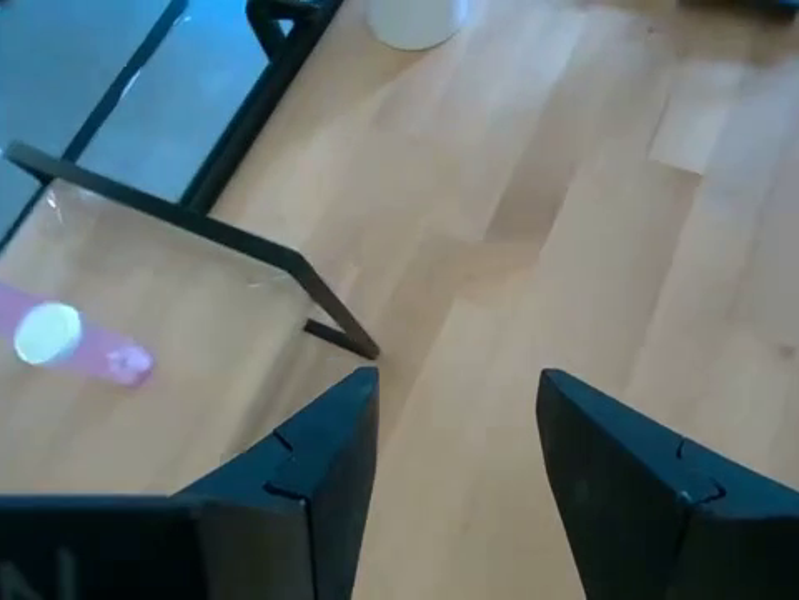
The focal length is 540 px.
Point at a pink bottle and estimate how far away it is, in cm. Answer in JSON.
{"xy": [60, 342], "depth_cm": 22.5}
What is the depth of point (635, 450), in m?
0.069
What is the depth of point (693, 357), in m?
0.380
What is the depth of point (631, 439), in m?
0.073
